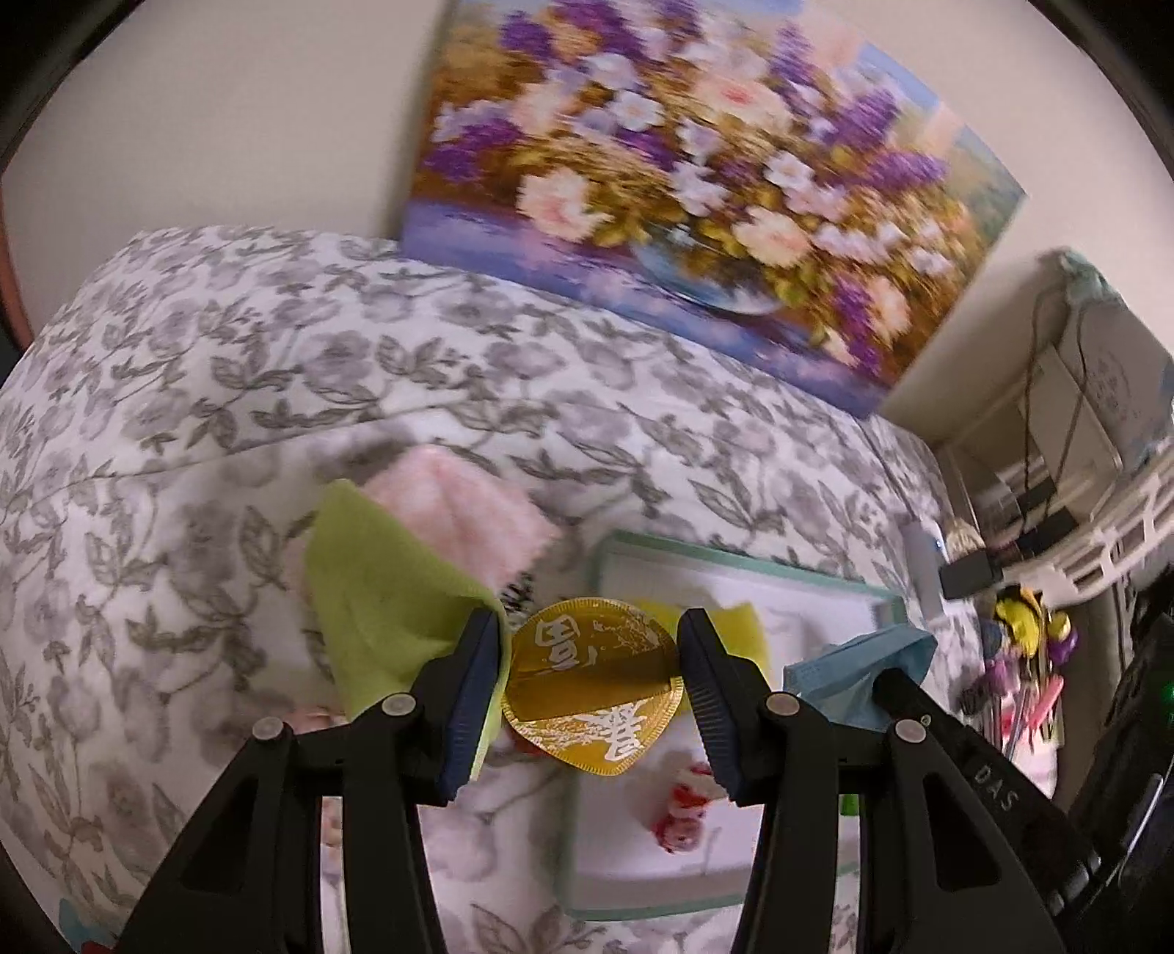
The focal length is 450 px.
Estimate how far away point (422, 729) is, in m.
0.073
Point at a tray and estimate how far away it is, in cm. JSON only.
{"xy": [734, 561], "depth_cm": 29.6}
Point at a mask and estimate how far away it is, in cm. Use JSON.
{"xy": [851, 672], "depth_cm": 15.2}
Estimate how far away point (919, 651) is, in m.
0.154
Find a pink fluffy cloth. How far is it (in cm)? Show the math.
Position in the image: (461, 514)
Edge pixels: (399, 457), (531, 564)
Span in the image = sqrt((531 - 399)^2 + (564 - 457)^2) = 170 px
Actual span: about 8.7 cm
Distance = focal length * actual span / span in the image = 450 * 8.7 / 170 = 23.0 cm
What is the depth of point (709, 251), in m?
0.372
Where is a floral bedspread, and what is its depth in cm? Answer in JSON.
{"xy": [219, 382], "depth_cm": 26.4}
